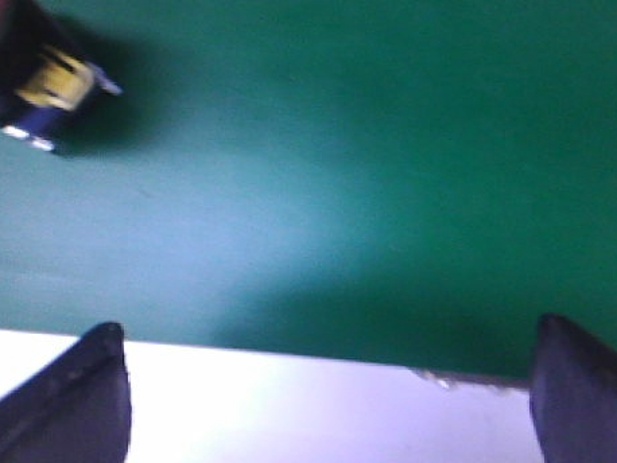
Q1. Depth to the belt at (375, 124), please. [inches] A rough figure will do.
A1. It's about 8 inches away.

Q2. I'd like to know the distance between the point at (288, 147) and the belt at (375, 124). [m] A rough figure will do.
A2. Just about 0.03 metres.

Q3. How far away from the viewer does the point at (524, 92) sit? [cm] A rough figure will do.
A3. Looks like 21 centimetres.

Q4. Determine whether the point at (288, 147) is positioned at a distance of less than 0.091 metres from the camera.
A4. No

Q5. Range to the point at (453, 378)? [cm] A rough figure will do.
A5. I'd estimate 20 centimetres.

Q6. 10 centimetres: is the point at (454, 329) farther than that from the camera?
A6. Yes

